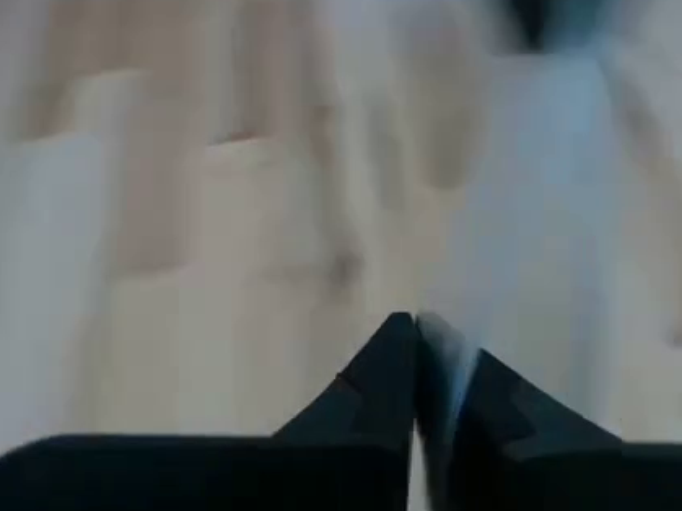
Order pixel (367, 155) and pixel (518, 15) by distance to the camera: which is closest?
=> pixel (518, 15)
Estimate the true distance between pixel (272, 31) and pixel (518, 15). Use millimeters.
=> 327 millimetres
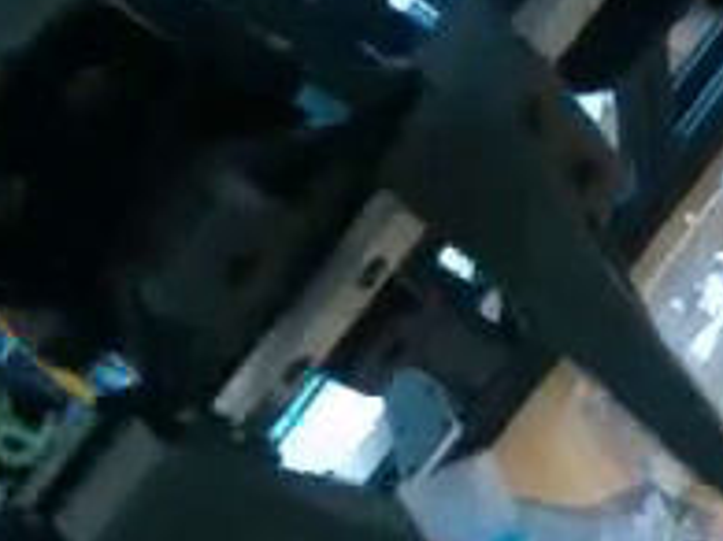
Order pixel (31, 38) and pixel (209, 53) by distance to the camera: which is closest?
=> pixel (31, 38)
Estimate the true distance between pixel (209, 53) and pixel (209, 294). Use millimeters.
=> 35 millimetres
